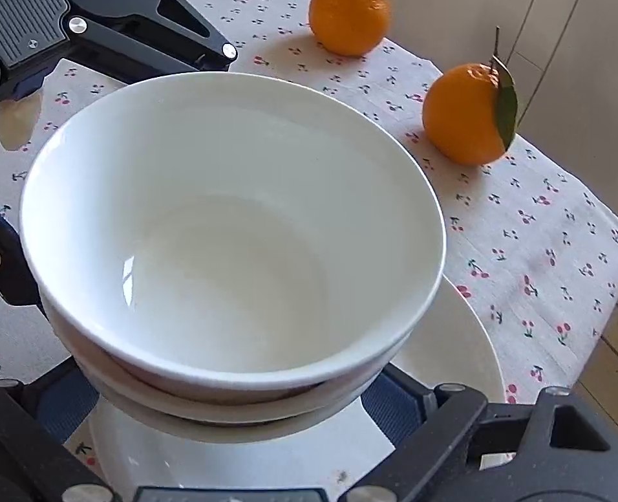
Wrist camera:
How far off is the spot at pixel (412, 403) from whoever took this picture? Answer in millimetres.
Answer: 106 millimeters
Calculate the distance from the spot at pixel (330, 325) to the spot at pixel (383, 157). Answer in millimetres.
Answer: 51 millimeters
Nearer to camera: the spot at pixel (295, 416), or the spot at pixel (530, 395)?
Answer: the spot at pixel (295, 416)
Work out how far the spot at pixel (383, 157) is from the camera's viewpoint. Answer in millimetres.
Answer: 139 millimeters
What's the depth of the spot at pixel (154, 285) in this frame? Answer in millimetres.
Answer: 133 millimeters
